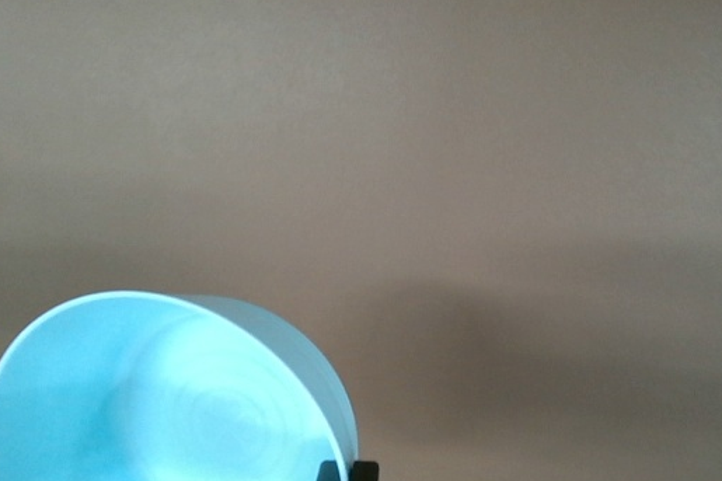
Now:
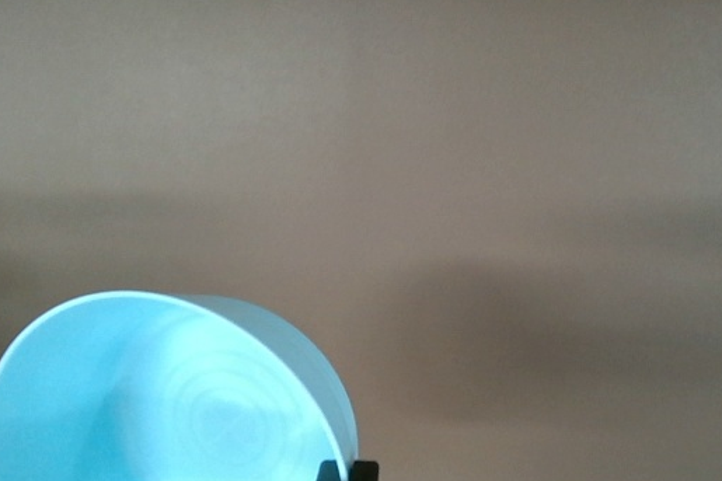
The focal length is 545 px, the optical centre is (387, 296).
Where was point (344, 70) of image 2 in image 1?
[447, 36]
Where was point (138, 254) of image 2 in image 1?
[192, 215]
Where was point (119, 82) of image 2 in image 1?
[195, 24]
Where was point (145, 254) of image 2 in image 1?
[200, 216]
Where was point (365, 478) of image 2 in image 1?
on the gripper
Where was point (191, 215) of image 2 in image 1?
[257, 178]
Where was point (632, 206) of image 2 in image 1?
out of view
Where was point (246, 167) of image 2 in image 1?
[325, 131]
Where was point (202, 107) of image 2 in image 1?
[285, 61]
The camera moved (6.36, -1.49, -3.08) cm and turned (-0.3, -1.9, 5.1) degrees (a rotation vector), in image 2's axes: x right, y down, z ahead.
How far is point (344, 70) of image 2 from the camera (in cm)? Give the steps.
Same point in image 1: (447, 36)
Lens distortion: small
With the camera's turn undone = (447, 36) rotated by (0.3, 1.9, -5.1) degrees = (442, 26)
Shift in x = 442 - 344 = 98 px
Pixels from centre = 442 - 387 = 55 px
Depth = (focal length * move right - pixels from centre * move ahead) / shift = (545 * 6.36 - 55 * (-3.08)) / 98 = (3466.2 - (-169.4)) / 98 = 3635.6 / 98 = 37.1 cm
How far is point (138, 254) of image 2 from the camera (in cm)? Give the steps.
Same point in image 1: (192, 215)
Lens distortion: small
With the camera's turn undone = (192, 215) rotated by (0.3, 1.9, -5.1) degrees = (206, 230)
Shift in x = 206 - 138 = 68 px
Pixels from centre = 206 - 387 = -181 px
Depth = (focal length * move right - pixels from centre * move ahead) / shift = (545 * 6.36 - (-181) * (-3.08)) / 68 = (3466.2 - 557.48) / 68 = 2908.72 / 68 = 42.8 cm
